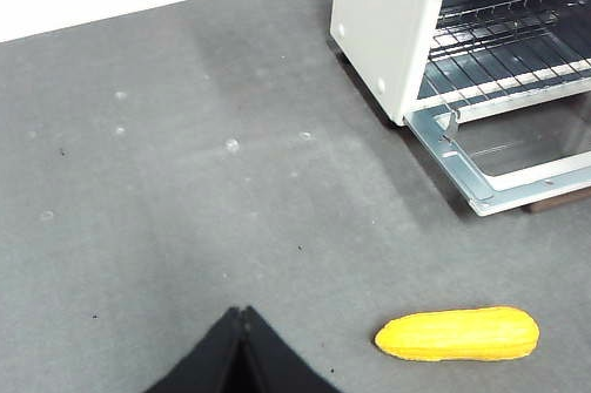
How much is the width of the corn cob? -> Around 4.4 centimeters across.
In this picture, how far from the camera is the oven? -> Somewhere near 73.9 centimeters.
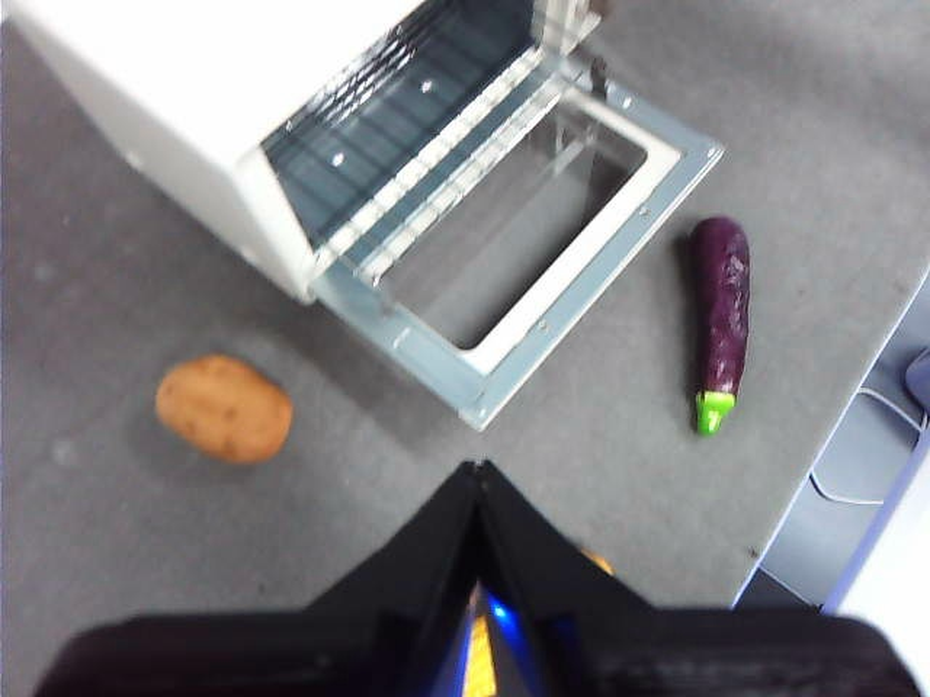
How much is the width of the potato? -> Around 9.1 centimeters across.
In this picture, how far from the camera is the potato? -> Somewhere near 43.2 centimeters.
